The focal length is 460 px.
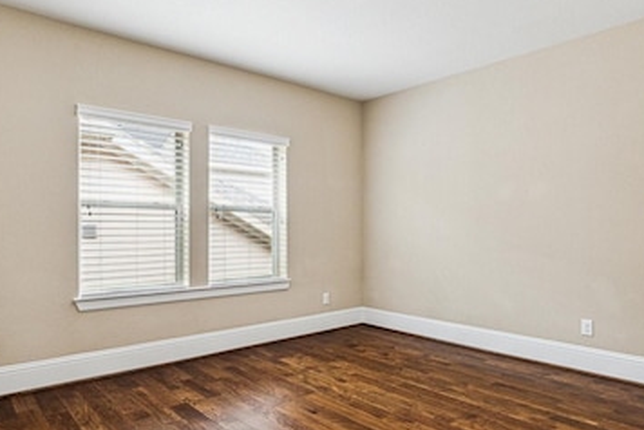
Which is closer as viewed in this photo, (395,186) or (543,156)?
(543,156)

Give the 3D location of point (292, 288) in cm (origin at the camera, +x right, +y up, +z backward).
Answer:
(-31, -78, -484)

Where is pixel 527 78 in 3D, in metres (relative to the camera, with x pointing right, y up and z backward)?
(1.77, 1.17, -4.06)

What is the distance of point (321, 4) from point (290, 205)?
2147mm

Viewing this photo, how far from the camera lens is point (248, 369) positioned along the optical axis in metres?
3.72

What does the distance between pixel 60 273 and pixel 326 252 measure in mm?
2664

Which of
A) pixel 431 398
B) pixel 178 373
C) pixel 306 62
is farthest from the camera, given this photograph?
pixel 306 62

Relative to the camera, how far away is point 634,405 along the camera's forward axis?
294 cm

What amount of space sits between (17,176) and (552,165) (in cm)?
409

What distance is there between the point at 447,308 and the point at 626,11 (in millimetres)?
2848

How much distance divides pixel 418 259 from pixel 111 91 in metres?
3.30

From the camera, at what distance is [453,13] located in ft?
11.0

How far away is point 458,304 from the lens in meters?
4.54

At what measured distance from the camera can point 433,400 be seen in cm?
303

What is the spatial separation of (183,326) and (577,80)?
3.85 m

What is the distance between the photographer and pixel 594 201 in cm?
364

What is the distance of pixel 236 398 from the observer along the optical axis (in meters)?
3.07

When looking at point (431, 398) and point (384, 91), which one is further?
point (384, 91)

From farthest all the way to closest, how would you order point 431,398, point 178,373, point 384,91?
1. point 384,91
2. point 178,373
3. point 431,398

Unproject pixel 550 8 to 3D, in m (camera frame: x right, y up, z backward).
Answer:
(1.58, 1.42, -3.25)

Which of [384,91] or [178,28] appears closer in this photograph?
[178,28]

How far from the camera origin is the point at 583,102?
3712mm

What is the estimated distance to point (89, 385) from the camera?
3321 millimetres
